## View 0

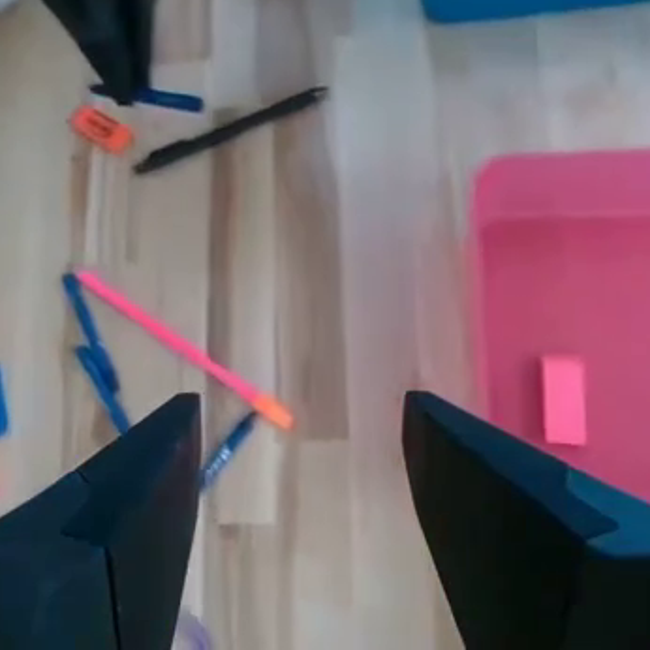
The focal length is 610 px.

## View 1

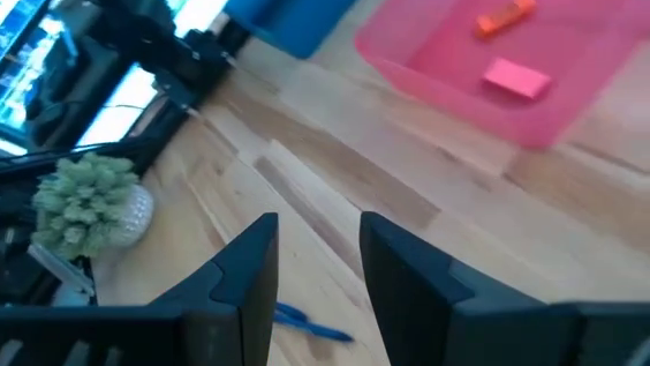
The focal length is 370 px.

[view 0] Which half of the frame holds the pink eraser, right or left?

right

